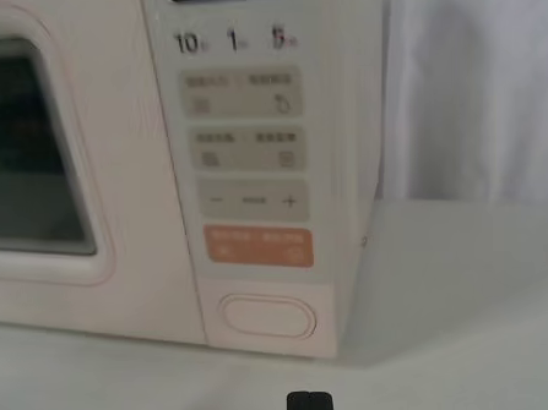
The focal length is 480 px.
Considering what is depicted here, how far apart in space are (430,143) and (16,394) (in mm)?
460

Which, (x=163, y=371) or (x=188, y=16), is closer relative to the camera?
(x=188, y=16)

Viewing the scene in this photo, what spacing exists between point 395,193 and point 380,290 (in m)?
0.240

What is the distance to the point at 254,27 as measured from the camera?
0.208 m

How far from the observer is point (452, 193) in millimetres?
560

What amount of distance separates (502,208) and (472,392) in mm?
255

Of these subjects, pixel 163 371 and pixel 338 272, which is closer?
pixel 338 272

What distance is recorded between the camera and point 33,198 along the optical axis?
290 mm

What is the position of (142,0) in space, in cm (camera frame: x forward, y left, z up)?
(21.6, 5.7, 8.9)

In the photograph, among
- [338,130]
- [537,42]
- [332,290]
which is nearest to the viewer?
[338,130]

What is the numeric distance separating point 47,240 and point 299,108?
0.185 m

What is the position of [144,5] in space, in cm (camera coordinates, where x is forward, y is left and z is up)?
(21.7, 5.7, 8.7)

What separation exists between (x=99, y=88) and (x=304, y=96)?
0.334 feet

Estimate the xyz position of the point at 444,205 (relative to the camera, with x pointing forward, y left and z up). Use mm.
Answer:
(489, -174, 0)

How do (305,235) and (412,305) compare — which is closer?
(305,235)

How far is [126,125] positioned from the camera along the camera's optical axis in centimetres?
24.5

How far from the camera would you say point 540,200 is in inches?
21.08

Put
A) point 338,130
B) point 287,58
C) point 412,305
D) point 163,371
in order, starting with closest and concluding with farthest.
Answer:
point 287,58, point 338,130, point 163,371, point 412,305

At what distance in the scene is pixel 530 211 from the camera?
460mm

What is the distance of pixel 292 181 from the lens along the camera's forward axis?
0.767ft

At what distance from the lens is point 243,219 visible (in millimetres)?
249

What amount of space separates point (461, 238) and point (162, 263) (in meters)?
0.273

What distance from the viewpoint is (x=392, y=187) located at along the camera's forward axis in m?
0.576
